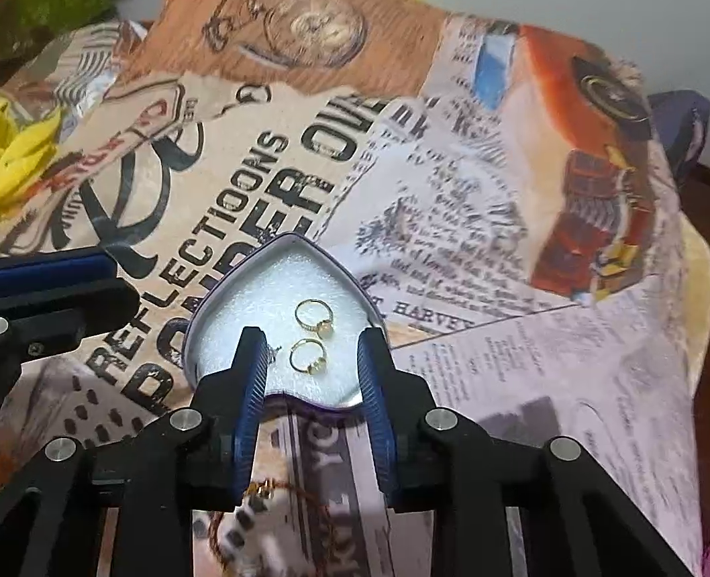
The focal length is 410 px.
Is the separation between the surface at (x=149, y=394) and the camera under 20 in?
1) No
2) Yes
2
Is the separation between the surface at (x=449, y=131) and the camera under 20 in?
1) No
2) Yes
2
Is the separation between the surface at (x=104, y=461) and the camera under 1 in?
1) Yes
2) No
2
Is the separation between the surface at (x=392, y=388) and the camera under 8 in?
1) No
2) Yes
2
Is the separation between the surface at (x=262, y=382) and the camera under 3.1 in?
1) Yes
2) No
2
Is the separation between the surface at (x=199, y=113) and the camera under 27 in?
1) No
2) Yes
2
